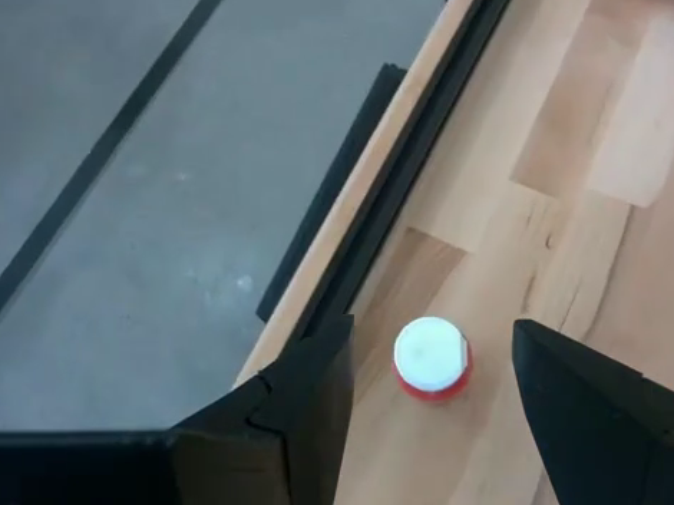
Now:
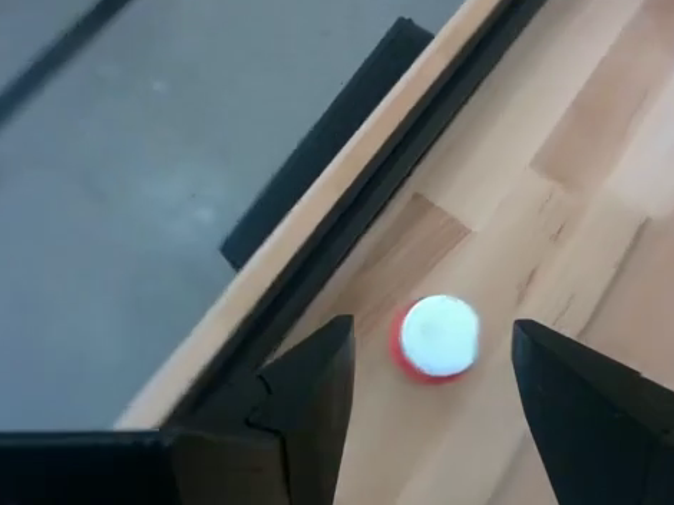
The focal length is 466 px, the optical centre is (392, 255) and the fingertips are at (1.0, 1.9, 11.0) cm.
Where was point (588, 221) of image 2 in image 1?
[576, 221]
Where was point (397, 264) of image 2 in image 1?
[404, 296]
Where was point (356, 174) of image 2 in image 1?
[353, 216]
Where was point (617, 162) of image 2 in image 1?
[593, 159]
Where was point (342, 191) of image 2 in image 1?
[343, 232]
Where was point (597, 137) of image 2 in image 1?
[570, 138]
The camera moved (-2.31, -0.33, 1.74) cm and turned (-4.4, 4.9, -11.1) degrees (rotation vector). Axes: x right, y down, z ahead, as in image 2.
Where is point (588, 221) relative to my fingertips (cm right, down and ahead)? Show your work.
In image 1: (576, 221)
Lens distortion: small
Without the rotation = (576, 221) rotated by (4.4, -4.9, 11.1) degrees = (539, 218)
Disparity in x = 539 - 588 = -49 px
Pixels from centre = 539 - 392 = 147 px
Depth = (focal length * move right - pixels from centre * move ahead) / disparity = (466 * (-2.31) - 147 * 1.74) / (-49) = (-1076.46 - 255.78) / (-49) = -1332.24 / (-49) = 27.2 cm
Right of the camera = (x - centre x) * depth / focal length = (588 - 392) * 27.2 / 466 = 11.4 cm
Down from the camera = (y - centre y) * depth / focal length = (221 - 255) * 27.2 / 466 = -2.0 cm
Offset = (right, down, depth) - fingertips = (11.4, -2.0, 27.2) - (1.0, 1.9, 11.0) = (10.4, -3.9, 16.2) cm
Between the fingers? no
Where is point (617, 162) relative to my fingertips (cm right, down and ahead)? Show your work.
In image 1: (593, 159)
Lens distortion: small
Without the rotation = (593, 159) rotated by (4.4, -4.9, 11.1) degrees = (568, 161)
Disparity in x = 568 - 617 = -49 px
Pixels from centre = 568 - 392 = 176 px
Depth = (focal length * move right - pixels from centre * move ahead) / disparity = (466 * (-2.31) - 176 * 1.74) / (-49) = (-1076.46 - 306.24) / (-49) = -1382.7 / (-49) = 28.2 cm
Right of the camera = (x - centre x) * depth / focal length = (617 - 392) * 28.2 / 466 = 13.6 cm
Down from the camera = (y - centre y) * depth / focal length = (162 - 255) * 28.2 / 466 = -5.6 cm
Offset = (right, down, depth) - fingertips = (13.6, -5.6, 28.2) - (1.0, 1.9, 11.0) = (12.6, -7.5, 17.2) cm
Between the fingers? no
